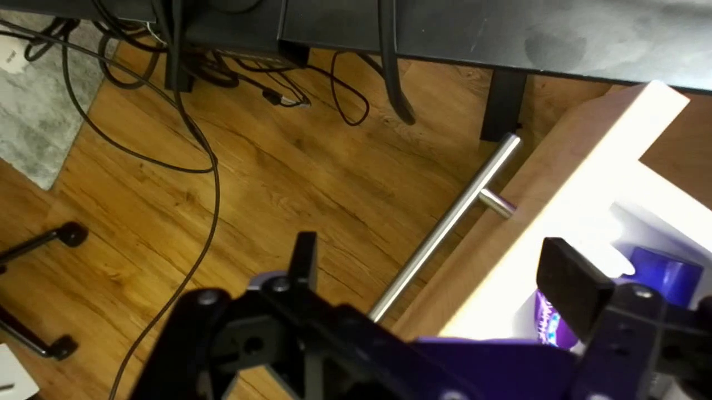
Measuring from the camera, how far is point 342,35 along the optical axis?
283 millimetres

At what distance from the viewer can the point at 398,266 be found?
106.3cm

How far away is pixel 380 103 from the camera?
39.86 inches

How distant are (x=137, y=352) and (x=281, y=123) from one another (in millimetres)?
834

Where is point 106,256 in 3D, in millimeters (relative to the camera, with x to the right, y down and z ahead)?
(-741, 162, 1213)

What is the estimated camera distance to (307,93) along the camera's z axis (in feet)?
3.40

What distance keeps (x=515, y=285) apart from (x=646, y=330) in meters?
0.13

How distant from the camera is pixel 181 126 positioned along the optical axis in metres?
1.11

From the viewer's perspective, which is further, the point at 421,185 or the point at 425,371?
the point at 421,185

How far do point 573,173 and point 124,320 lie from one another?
1.36 m

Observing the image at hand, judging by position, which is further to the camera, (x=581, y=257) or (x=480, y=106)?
(x=480, y=106)

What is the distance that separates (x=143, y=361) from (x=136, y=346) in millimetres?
53

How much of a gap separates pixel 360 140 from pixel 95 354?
105.9cm

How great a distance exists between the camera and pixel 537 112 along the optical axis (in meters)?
0.95

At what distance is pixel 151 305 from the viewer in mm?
1208

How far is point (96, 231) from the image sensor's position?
121.0cm

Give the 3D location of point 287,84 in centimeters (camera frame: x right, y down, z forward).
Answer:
(-17.5, -30.2, 104.4)

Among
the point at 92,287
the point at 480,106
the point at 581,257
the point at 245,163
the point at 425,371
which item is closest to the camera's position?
the point at 425,371

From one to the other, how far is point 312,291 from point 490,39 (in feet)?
0.69

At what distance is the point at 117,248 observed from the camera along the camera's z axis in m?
1.20

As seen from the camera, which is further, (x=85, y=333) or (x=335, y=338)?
(x=85, y=333)

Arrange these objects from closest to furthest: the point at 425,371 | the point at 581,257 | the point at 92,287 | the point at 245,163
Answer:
the point at 425,371 → the point at 581,257 → the point at 245,163 → the point at 92,287

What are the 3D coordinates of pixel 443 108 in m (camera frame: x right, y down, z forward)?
(0.210, -0.228, 0.989)
